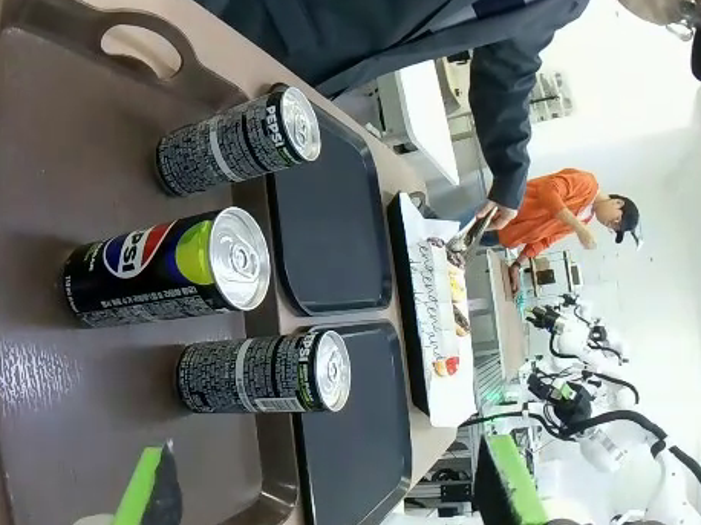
Q: Does the Pepsi can have a width larger than 3.6 centimeters?
A: Yes.
Q: In this picture, how far from the camera is the Pepsi can?
A: 26.1 centimeters from the camera.
